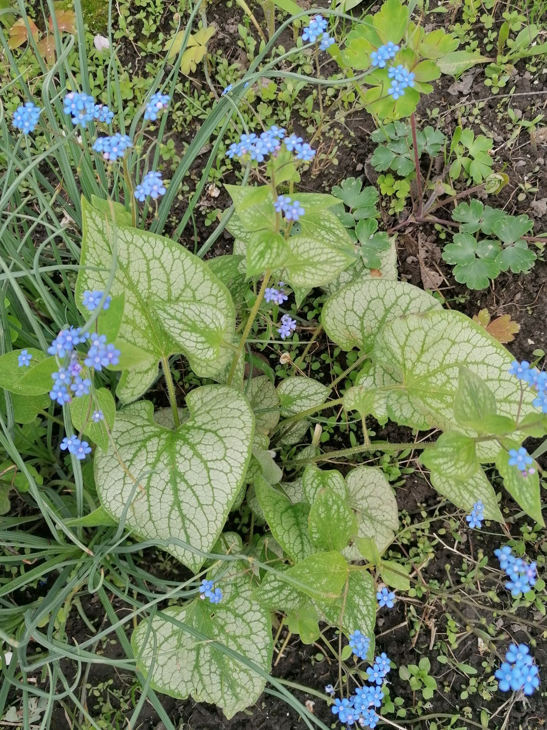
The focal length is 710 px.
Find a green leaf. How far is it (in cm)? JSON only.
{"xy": [175, 300], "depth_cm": 44.4}
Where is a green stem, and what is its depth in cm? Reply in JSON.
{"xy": [248, 325], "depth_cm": 44.3}
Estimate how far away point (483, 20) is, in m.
0.651
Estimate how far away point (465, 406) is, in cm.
39.3
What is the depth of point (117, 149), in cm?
38.6
